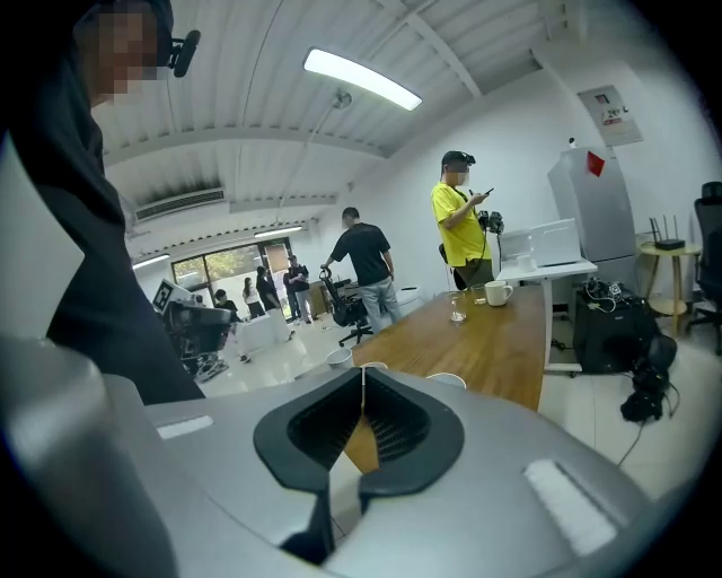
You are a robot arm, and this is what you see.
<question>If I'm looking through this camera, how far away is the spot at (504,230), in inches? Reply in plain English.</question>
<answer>The depth of the spot at (504,230) is 60.4in.</answer>
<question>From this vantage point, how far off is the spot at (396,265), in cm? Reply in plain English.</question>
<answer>The spot at (396,265) sits 291.9cm from the camera.</answer>
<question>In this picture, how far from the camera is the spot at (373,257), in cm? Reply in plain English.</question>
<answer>The spot at (373,257) sits 175.9cm from the camera.</answer>
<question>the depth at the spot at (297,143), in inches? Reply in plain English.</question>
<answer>The spot at (297,143) has a depth from the camera of 65.0in.</answer>
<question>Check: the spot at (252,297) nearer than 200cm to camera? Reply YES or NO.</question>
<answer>NO</answer>
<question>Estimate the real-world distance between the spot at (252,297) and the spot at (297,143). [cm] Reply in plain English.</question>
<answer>Going straight from the spot at (252,297) to the spot at (297,143) covers 296.3cm.</answer>
